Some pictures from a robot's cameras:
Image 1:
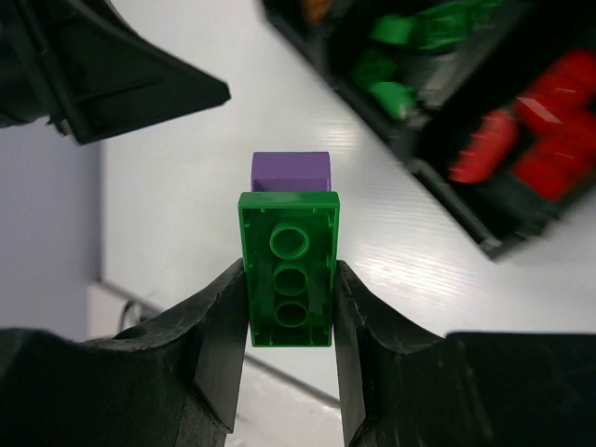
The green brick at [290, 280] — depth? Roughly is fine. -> 134mm.
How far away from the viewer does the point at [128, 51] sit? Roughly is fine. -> 195mm.
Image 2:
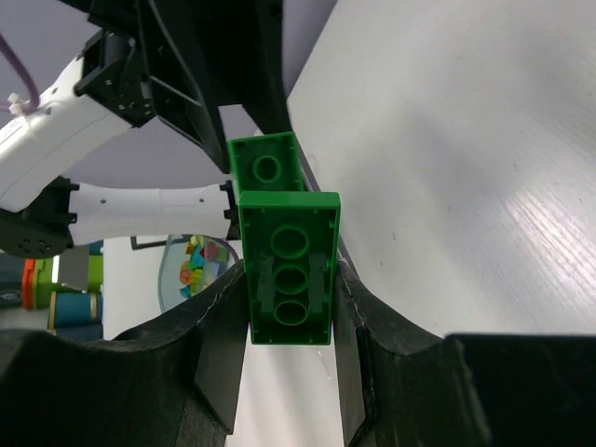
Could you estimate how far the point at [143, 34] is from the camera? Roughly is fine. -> 188mm.
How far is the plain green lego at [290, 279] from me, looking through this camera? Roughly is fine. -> 133mm.
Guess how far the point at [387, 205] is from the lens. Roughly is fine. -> 466mm.
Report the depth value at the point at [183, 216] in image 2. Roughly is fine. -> 488mm.
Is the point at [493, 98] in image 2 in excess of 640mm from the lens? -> No.
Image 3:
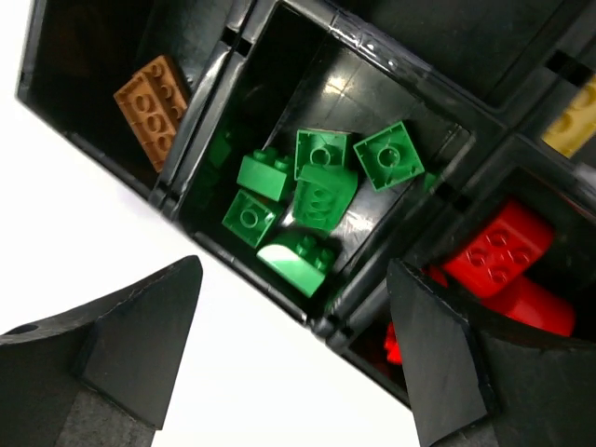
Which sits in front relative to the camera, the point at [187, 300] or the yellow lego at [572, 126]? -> The point at [187, 300].
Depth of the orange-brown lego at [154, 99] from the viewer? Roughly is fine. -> 256mm.
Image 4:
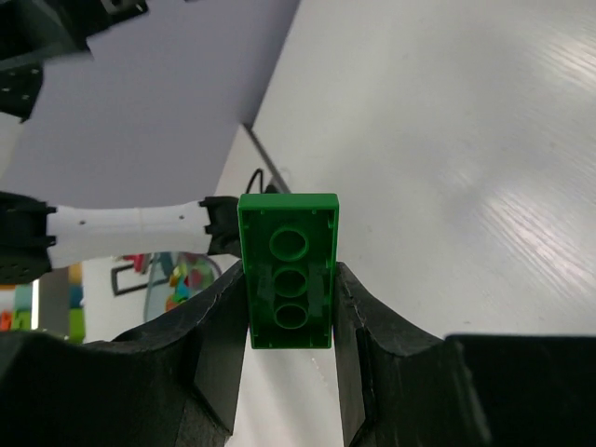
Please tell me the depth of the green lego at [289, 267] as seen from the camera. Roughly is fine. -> 128mm.
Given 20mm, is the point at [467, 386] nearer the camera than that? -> No.
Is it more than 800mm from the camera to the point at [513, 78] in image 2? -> No.
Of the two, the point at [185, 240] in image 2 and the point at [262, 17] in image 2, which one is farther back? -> The point at [185, 240] in image 2.
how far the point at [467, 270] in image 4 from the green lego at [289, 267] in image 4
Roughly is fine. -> 287mm.
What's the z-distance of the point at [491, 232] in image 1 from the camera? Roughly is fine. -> 278mm.
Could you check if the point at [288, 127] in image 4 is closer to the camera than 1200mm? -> Yes.
